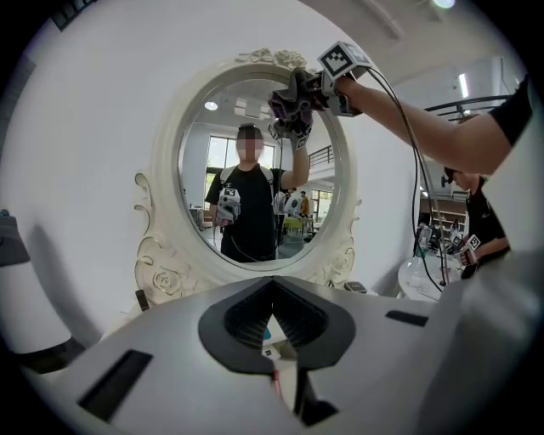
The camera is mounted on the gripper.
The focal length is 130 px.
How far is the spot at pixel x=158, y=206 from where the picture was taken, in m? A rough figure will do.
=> 0.20
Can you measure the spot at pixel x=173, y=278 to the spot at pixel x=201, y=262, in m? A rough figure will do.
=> 0.08
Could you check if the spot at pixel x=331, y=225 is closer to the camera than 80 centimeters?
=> yes
